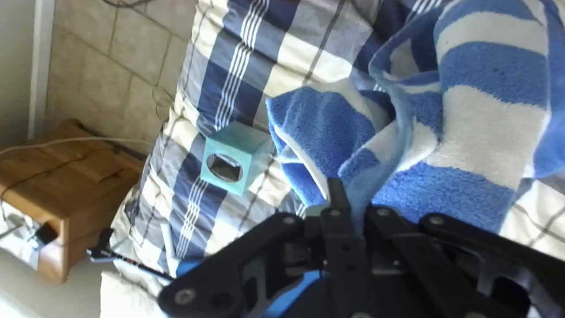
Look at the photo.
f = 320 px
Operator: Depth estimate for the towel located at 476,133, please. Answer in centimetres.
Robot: 15.5 cm
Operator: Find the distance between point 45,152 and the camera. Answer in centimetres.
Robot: 169.8 cm
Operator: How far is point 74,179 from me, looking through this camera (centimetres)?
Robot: 158.9 cm
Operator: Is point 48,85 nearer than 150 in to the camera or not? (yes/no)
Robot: yes
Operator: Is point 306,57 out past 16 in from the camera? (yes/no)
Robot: yes
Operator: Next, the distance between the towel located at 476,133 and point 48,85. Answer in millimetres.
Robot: 2508 mm
